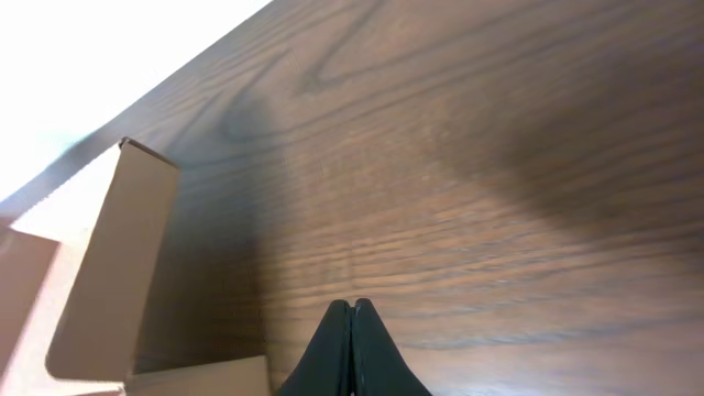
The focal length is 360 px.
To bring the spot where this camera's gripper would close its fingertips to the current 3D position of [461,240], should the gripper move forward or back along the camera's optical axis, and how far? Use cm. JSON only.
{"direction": "forward", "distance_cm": 9.9}

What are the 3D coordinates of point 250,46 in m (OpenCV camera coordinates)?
(-0.091, -0.139, 0.330)

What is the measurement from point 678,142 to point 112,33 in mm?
449

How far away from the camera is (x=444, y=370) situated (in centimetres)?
18.7

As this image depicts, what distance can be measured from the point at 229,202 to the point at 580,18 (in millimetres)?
272

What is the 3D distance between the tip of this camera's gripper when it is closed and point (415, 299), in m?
0.116

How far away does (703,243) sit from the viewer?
0.461 feet

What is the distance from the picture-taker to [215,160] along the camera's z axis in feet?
1.080

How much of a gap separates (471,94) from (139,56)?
1.181 ft

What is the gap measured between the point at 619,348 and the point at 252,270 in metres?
0.229

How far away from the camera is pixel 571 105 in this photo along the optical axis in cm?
17.5

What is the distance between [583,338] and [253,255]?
21.8 centimetres

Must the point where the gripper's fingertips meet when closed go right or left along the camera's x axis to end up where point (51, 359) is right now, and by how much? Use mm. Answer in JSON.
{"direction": "left", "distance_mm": 131}

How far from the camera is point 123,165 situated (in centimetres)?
21.0

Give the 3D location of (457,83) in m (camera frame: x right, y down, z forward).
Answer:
(0.064, -0.067, 0.210)

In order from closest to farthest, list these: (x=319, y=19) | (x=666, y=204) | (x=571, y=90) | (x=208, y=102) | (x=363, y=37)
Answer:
(x=666, y=204)
(x=571, y=90)
(x=363, y=37)
(x=319, y=19)
(x=208, y=102)

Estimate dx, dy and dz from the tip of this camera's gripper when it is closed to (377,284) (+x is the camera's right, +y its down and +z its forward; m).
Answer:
(0.018, 0.019, 0.122)

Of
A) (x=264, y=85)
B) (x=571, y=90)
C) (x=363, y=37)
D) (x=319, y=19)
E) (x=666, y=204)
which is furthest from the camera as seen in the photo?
(x=264, y=85)

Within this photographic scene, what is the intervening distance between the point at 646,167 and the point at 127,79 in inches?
19.15

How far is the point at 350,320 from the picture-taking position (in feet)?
0.273

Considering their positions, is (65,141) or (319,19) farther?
(65,141)

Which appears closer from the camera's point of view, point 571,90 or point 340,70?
point 571,90

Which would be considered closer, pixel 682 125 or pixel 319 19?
pixel 682 125

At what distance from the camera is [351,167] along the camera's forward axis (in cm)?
24.2

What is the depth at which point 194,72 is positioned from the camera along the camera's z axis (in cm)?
37.8

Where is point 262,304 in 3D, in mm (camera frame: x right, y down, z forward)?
(-65, 80, 266)

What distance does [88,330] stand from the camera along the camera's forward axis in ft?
0.559
